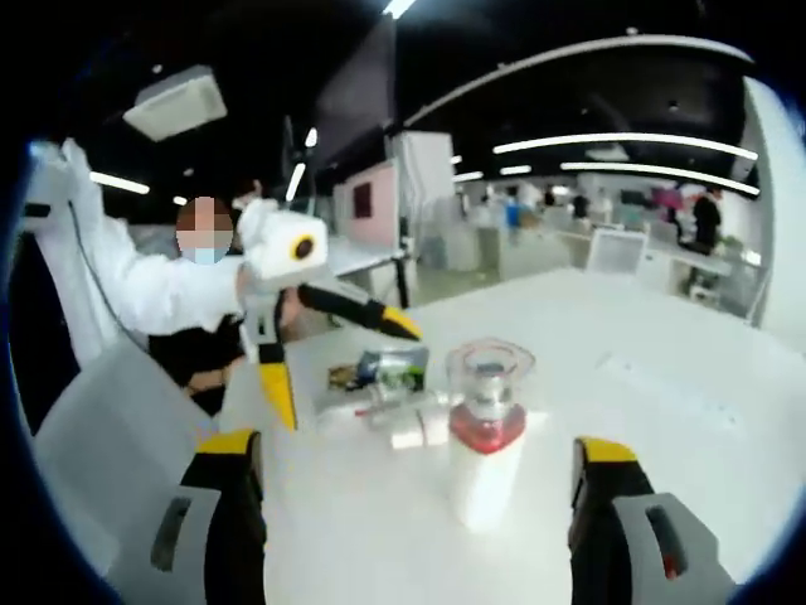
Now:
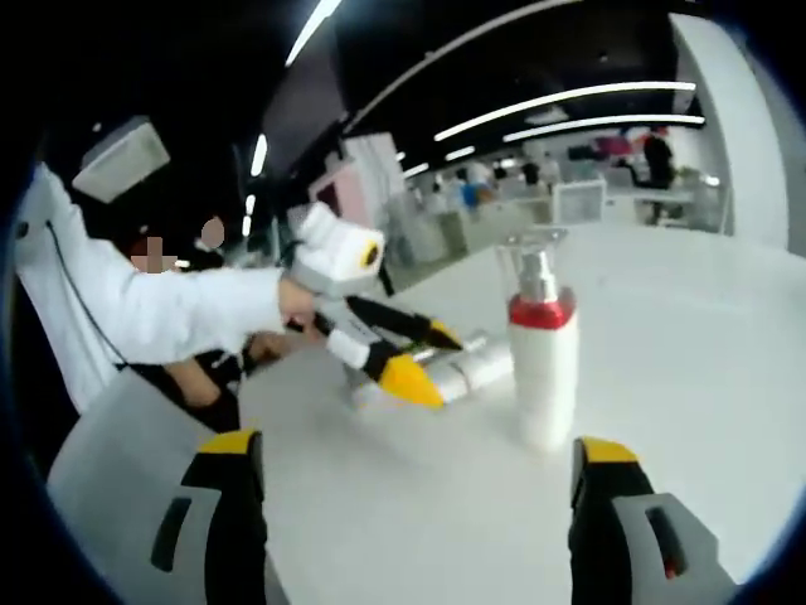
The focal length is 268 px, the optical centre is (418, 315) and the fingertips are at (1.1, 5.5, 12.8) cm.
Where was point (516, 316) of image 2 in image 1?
[454, 427]
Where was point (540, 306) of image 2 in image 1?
[479, 427]
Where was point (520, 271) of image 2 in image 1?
[469, 382]
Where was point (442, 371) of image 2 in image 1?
[403, 417]
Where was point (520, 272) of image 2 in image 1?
[469, 383]
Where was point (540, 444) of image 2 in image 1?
[467, 524]
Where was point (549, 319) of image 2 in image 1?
[484, 443]
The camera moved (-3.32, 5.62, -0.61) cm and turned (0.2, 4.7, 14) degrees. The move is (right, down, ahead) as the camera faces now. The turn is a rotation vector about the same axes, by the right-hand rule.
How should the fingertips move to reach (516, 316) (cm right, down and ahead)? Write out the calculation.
In image 1: (454, 427)
Lens distortion: small
Corrected for the turn = (454, 427) rotated by (-0.2, -4.7, -14) degrees = (458, 418)
Parallax in y = 418 - 316 = 102 px
Pixels from centre = 418 - 315 = 103 px
Depth = (focal length * move down - pixels from centre * move ahead) / parallax = (268 * 5.62 - 103 * (-0.61)) / 102 = (1506.16 - (-62.83)) / 102 = 1568.99 / 102 = 15.4 cm
Right of the camera ≈ 5.9 cm
Down from the camera ≈ 0.1 cm
From the fingertips = (right, down, depth) - fingertips = (5.9, 0.1, 15.4) - (1.1, 5.5, 12.8) = (4.8, -5.4, 2.6) cm
Between the fingers? no
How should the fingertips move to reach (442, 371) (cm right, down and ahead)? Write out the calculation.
In image 1: (403, 417)
Lens distortion: too large to triangulate
Estimated depth ≈ 28.2 cm
Right of the camera = (x - centre x) * depth / focal length = (442 - 418) * 28.2 / 268 = 2.5 cm
Down from the camera = (y - centre y) * depth / focal length = (371 - 315) * 28.2 / 268 = 5.9 cm
From the fingertips = (right, down, depth) - fingertips = (2.5, 5.9, 28.2) - (1.1, 5.5, 12.8) = (1.4, 0.4, 15.4) cm
Between the fingers? no
